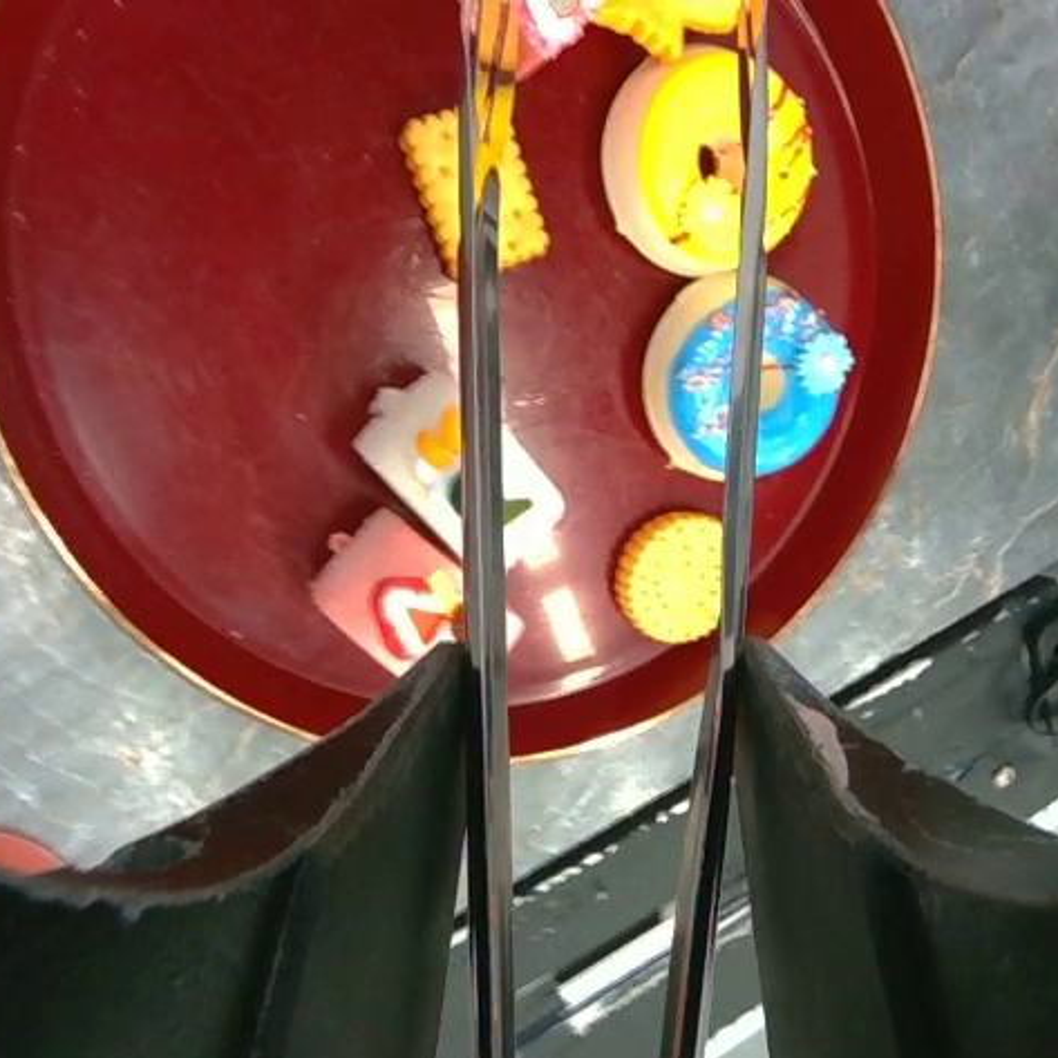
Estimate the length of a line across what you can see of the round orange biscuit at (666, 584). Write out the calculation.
Actual size ~ 4.7 cm
Opposite edges: (666, 513), (666, 643)
Apparent size = 643 - 513 = 130 px
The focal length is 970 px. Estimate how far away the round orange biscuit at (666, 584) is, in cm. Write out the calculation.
Depth = focal length * actual size / apparent size = 970 * 4.7 / 130 = 35.1 cm
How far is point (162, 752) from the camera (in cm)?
30.0
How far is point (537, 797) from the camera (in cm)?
35.8
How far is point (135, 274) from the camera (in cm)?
26.4
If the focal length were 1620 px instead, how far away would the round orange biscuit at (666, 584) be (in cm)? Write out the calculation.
Depth = focal length * actual size / apparent size = 1620 * 4.7 / 130 = 58.6 cm
